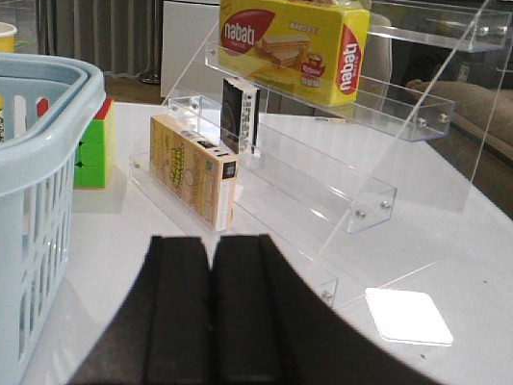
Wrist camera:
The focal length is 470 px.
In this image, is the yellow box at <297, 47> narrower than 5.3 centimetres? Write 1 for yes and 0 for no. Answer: 0
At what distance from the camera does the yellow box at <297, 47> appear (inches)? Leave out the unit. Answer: 19.0
